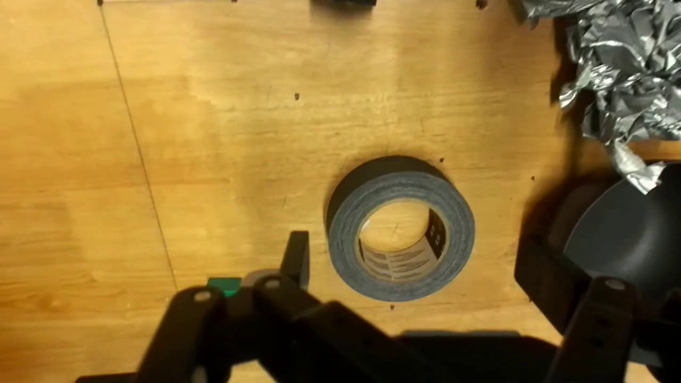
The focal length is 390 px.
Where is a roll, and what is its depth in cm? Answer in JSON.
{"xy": [400, 275], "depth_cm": 35.6}
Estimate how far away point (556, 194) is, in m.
0.378
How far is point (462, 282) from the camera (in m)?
0.412
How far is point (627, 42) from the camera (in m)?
0.283
